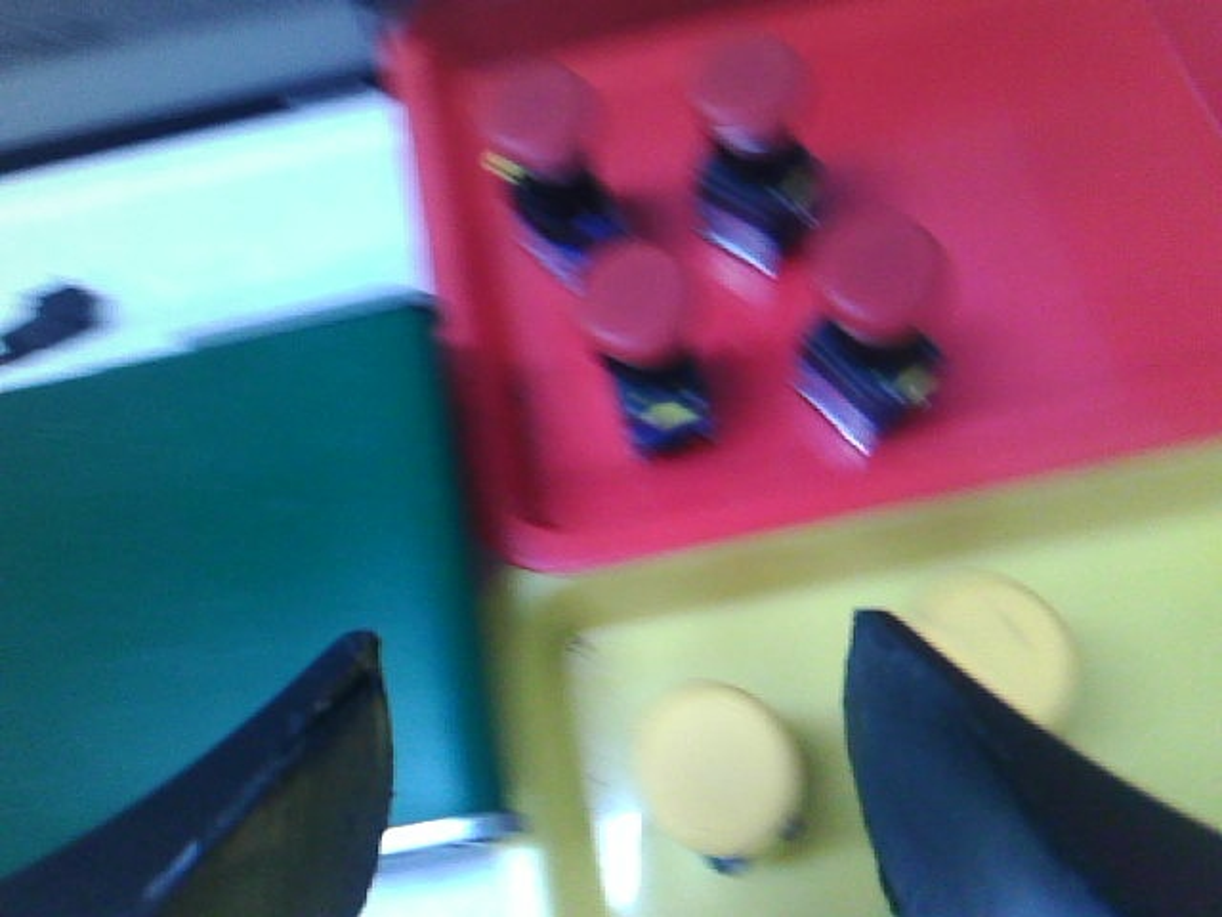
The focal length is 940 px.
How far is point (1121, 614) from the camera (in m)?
0.30
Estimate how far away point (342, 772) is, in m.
0.10
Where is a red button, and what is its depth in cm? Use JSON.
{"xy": [634, 306], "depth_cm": 27.1}
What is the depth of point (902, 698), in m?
0.10
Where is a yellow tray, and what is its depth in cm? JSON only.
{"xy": [1117, 543], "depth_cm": 30.9}
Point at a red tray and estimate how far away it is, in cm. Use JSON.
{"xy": [1041, 132], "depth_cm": 37.3}
